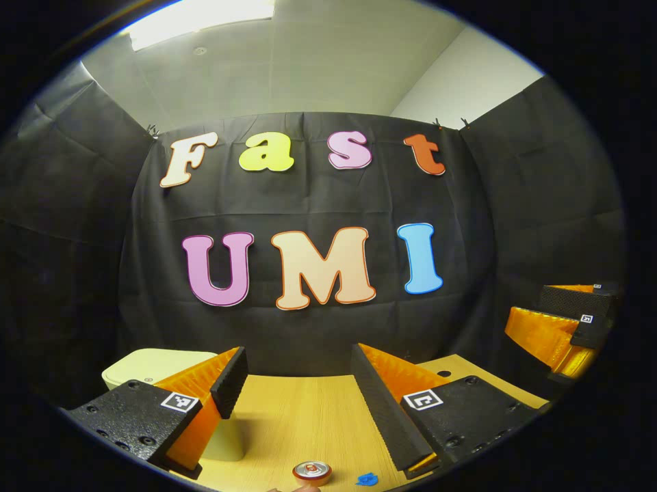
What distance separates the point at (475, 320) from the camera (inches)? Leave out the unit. 27.4
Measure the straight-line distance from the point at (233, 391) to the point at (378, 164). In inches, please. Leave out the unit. 35.2
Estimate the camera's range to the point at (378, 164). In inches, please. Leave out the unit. 31.8
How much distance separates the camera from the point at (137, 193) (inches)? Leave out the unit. 27.0
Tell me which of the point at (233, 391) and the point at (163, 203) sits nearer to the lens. point at (233, 391)
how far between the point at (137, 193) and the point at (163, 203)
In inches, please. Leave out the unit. 7.6
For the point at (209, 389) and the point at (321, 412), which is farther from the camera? point at (321, 412)
